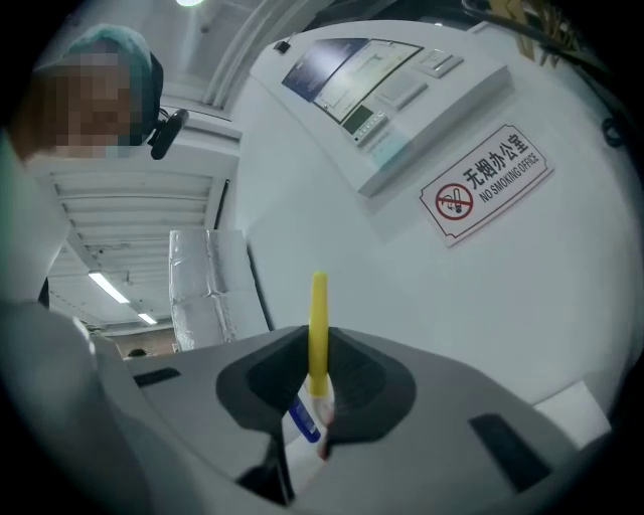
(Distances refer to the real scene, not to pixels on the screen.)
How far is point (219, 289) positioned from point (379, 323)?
0.607m

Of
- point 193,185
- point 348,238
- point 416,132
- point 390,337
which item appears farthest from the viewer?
point 193,185

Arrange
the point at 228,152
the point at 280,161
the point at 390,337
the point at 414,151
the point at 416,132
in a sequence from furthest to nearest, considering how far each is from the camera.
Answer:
the point at 228,152
the point at 280,161
the point at 390,337
the point at 414,151
the point at 416,132

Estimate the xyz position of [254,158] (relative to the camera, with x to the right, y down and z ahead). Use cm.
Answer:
(-41.0, -57.6, 77.2)

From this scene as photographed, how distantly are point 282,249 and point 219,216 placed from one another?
4.542 ft

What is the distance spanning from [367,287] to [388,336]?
0.118m

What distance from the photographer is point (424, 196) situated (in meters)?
0.242

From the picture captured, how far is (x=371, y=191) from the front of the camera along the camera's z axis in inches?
11.96

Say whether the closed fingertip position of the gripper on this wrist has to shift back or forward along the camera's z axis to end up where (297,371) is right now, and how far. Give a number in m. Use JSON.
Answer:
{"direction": "back", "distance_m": 0.021}

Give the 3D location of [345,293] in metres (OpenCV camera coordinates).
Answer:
(0.056, 0.095, 0.367)

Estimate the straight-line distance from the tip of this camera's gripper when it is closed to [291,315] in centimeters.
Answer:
46.0

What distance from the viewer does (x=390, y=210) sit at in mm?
289

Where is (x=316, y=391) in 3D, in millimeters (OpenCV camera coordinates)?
(-5, 99, 87)

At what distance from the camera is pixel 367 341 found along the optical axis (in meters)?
0.081

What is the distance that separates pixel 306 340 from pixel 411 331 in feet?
0.856

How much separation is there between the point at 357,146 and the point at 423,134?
0.430 feet

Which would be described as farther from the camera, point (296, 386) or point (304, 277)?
point (304, 277)

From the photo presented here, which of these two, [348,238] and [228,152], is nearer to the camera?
[348,238]

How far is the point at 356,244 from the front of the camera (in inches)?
13.61

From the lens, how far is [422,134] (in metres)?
0.197

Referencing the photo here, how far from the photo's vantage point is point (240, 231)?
0.772 metres

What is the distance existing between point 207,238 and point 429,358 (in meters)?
0.838

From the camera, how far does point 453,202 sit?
0.680 feet

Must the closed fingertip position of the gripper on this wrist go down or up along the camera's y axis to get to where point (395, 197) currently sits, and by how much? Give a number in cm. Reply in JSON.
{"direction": "up", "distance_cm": 16.9}

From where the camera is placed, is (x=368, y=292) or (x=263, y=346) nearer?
(x=263, y=346)

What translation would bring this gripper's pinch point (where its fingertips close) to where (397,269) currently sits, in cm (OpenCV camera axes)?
(15.6, -2.5, 17.5)

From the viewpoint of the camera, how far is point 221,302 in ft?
1.746
